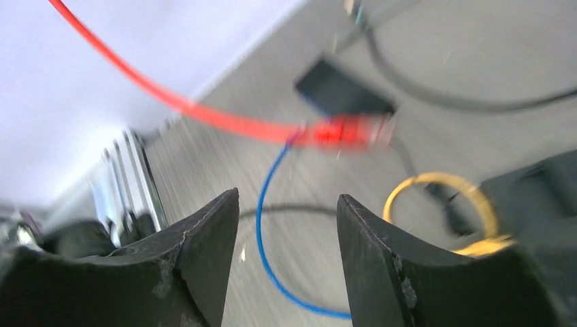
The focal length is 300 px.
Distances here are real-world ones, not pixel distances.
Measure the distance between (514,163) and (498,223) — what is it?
0.250 ft

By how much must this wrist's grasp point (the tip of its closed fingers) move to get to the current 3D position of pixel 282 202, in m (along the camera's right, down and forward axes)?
(-0.007, 0.036, 0.260)

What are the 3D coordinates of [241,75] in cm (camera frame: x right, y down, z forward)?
(-9.0, -16.4, 54.5)

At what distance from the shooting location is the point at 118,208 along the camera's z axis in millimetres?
556

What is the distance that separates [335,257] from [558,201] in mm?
218

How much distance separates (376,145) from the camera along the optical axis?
0.380m

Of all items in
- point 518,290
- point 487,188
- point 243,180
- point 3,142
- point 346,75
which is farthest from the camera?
point 3,142

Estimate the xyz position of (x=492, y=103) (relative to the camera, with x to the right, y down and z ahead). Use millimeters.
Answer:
(234, -70, 337)

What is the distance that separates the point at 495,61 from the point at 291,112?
0.896ft

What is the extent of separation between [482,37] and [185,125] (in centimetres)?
49.4

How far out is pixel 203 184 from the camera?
488 millimetres

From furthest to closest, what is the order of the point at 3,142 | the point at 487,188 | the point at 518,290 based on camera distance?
1. the point at 3,142
2. the point at 487,188
3. the point at 518,290

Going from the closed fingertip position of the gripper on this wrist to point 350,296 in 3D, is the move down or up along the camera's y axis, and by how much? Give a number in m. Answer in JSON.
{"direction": "down", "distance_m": 0.033}

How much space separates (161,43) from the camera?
1.776ft

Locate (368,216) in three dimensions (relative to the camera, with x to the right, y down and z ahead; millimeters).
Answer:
(28, 19, 107)

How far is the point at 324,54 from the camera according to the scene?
0.476 meters

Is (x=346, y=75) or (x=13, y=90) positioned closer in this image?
(x=346, y=75)

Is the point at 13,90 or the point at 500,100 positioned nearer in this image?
the point at 500,100

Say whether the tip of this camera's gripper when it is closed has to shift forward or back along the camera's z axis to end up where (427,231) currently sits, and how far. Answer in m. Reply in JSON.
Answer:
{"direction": "forward", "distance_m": 0.168}

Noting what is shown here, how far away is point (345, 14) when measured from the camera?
1.603 ft

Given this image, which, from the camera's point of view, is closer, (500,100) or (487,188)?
(487,188)

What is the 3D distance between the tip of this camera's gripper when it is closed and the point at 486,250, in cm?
23.5

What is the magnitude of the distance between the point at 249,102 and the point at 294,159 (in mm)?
151

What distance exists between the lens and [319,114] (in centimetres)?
43.8

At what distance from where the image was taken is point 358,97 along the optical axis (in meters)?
0.387

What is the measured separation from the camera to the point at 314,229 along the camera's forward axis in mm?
375

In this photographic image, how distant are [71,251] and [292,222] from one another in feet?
0.873
